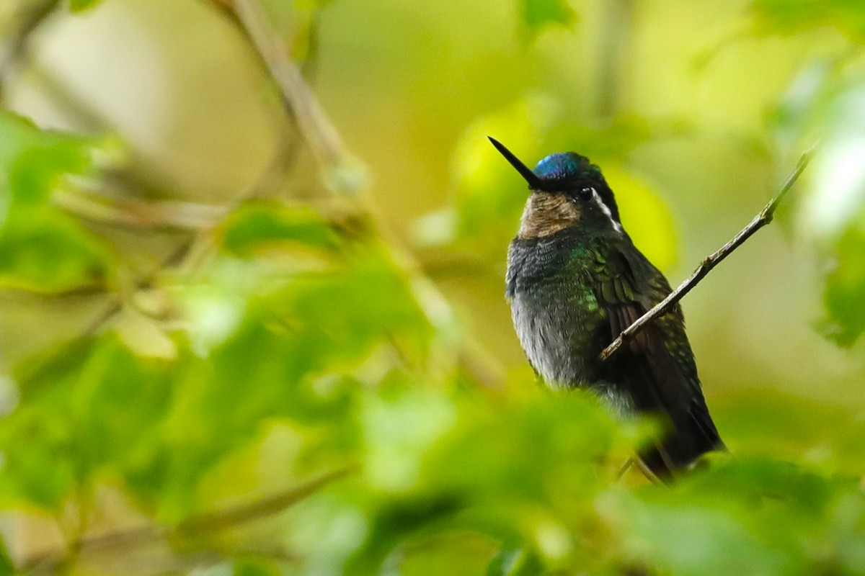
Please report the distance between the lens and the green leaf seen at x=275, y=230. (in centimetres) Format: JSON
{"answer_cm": 37.9}
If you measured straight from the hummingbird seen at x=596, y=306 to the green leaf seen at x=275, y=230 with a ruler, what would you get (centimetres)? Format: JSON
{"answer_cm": 9.2}
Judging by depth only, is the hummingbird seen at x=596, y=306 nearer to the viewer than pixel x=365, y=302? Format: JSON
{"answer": false}
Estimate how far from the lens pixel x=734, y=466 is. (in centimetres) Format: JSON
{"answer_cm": 29.6}
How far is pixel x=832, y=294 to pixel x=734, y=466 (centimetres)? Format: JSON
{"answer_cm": 4.7}
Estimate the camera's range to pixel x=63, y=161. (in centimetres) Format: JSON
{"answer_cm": 34.3}
